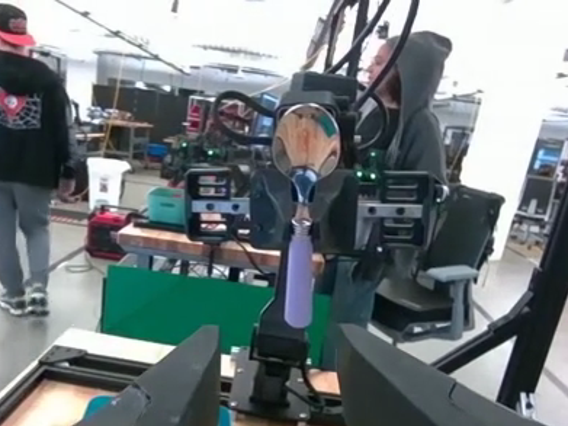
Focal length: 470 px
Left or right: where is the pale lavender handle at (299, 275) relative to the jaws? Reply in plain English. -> Relative to the end effector, the pale lavender handle at (299, 275) falls on the right.
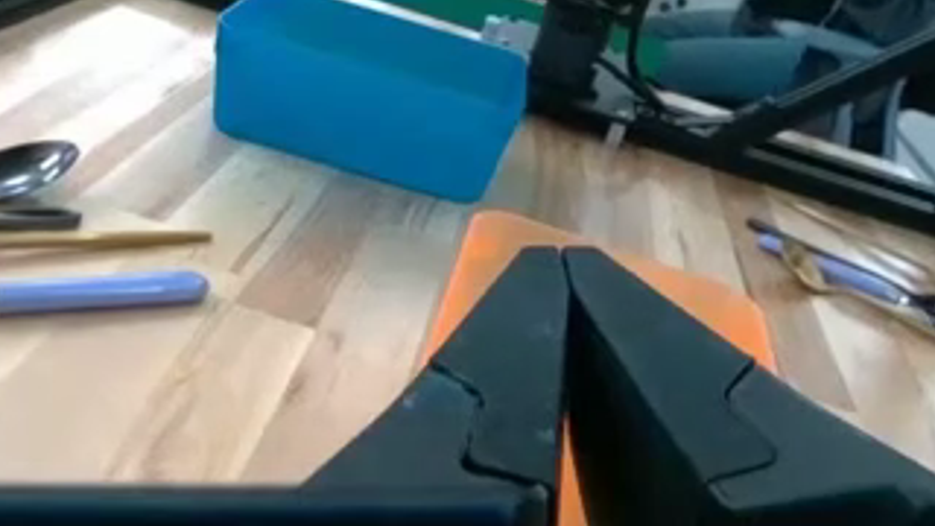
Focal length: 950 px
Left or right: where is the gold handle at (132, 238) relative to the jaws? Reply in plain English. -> Relative to the end effector, the gold handle at (132, 238) falls on the left.
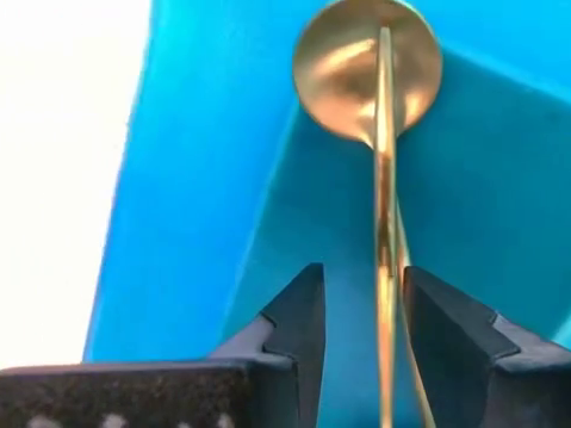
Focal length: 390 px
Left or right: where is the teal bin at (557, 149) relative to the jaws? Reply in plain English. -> Relative to the end effector, the teal bin at (557, 149) falls on the right.
